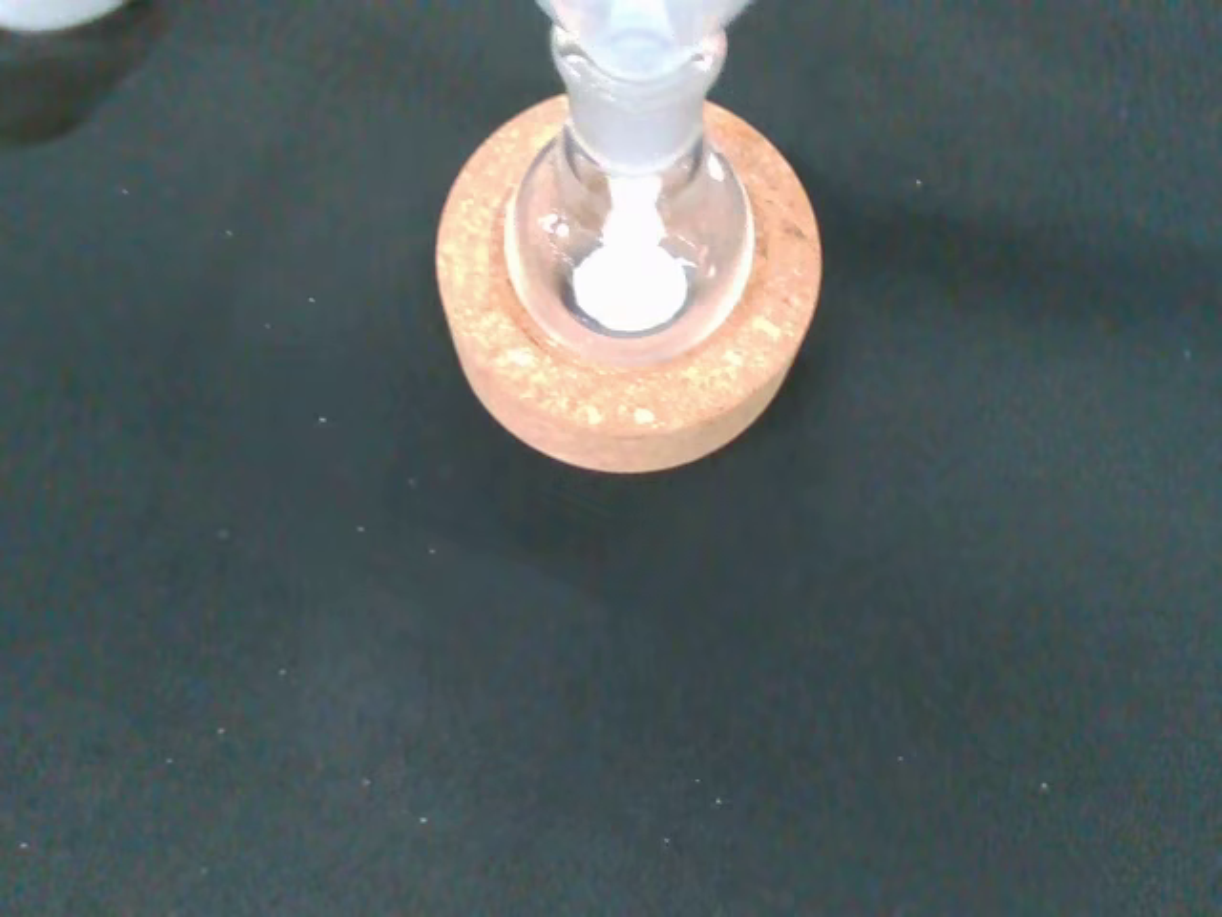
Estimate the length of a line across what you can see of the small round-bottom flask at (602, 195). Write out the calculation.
Physical size ~ 4.6 cm
Endpoints: (516, 193), (747, 201)
Size in pixels = sqrt((747 - 516)**2 + (201 - 193)**2) = 231 px
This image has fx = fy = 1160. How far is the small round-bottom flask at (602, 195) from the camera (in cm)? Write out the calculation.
Depth = focal length * physical size / size in pixels = 1160 * 4.6 / 231 = 23.1 cm
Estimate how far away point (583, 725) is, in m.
0.238
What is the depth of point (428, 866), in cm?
22.9
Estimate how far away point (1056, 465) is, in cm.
25.8
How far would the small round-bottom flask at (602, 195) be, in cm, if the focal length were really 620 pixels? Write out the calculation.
Depth = focal length * physical size / size in pixels = 620 * 4.6 / 231 = 12.3 cm
